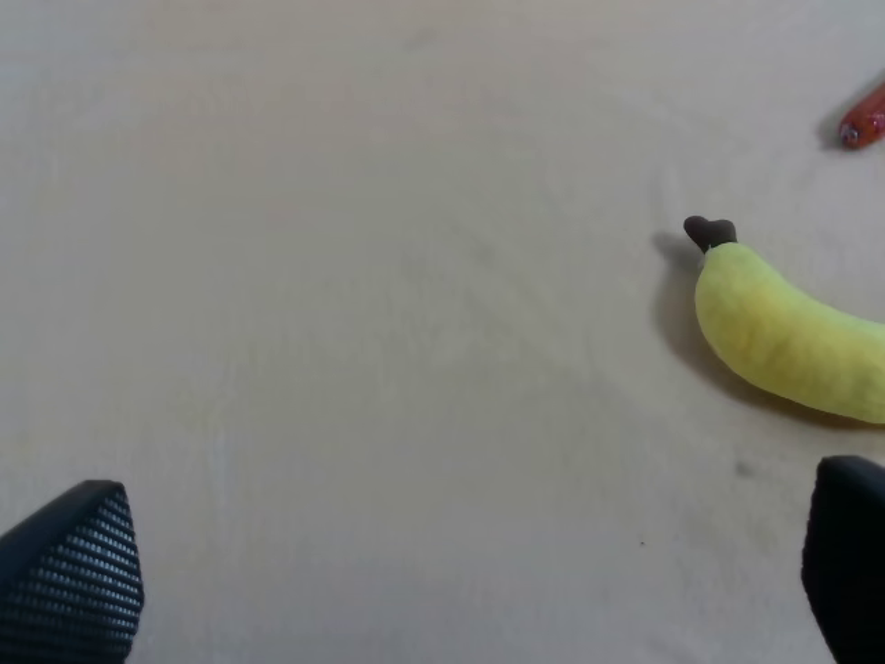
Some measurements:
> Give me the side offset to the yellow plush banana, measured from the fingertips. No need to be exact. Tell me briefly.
I'd say 16 cm to the right.
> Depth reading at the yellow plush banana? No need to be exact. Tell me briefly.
Close to 39 cm.
